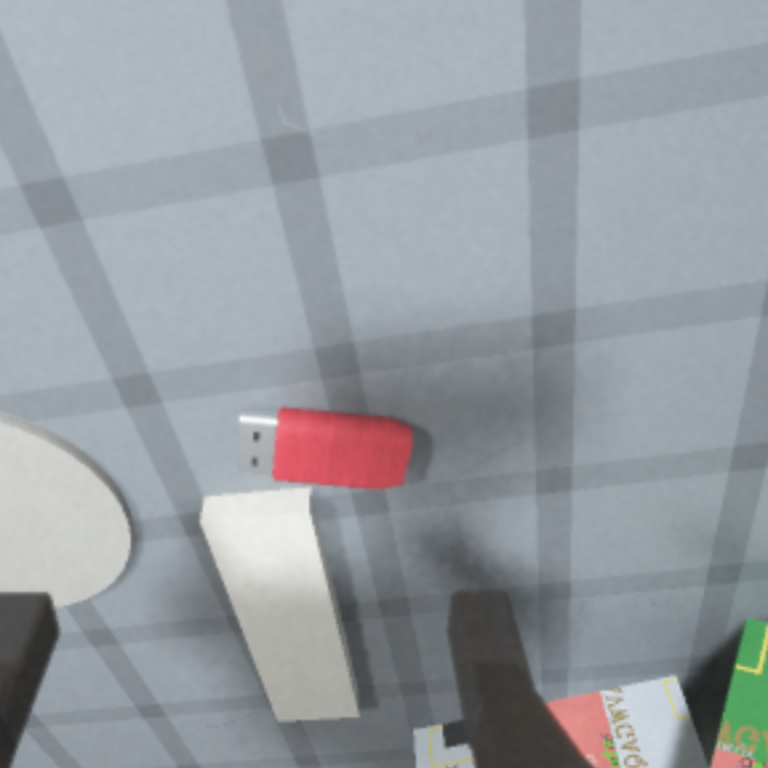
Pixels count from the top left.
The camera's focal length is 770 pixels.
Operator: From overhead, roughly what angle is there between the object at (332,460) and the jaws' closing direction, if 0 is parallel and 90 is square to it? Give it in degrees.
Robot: 6°.
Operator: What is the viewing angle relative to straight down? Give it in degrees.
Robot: 39°.
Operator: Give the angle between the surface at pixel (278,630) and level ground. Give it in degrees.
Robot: 0°.
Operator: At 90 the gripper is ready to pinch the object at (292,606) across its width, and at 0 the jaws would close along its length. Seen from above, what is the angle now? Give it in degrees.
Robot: 81°.
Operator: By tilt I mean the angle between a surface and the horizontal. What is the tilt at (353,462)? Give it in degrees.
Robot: 0°.
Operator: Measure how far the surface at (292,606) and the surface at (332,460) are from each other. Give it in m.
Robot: 0.07 m.
